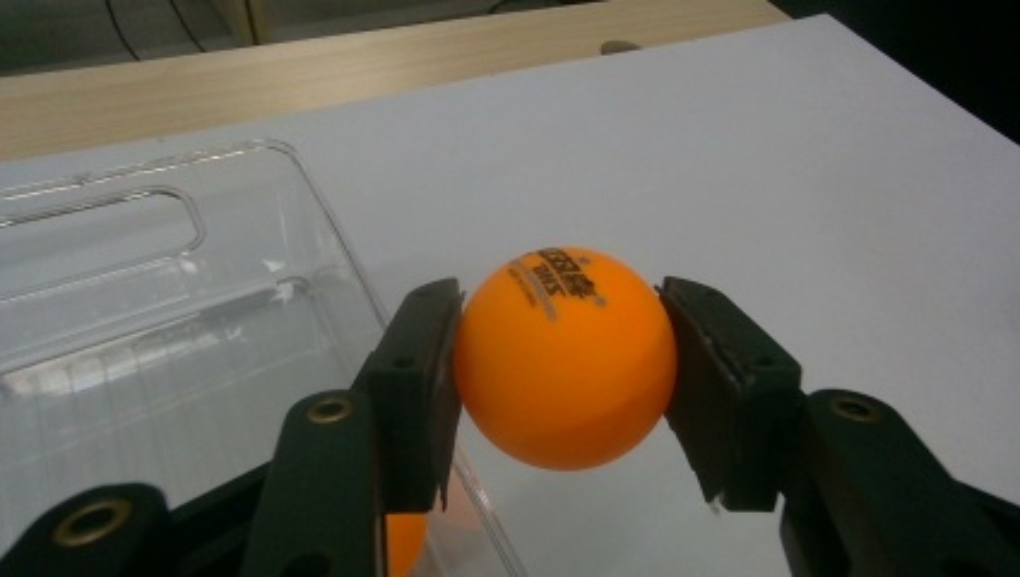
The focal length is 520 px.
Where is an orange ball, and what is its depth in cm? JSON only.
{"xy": [564, 347], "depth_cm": 6.8}
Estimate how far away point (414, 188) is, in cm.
28.2
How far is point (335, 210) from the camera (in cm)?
26.3
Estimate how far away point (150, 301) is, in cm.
21.6
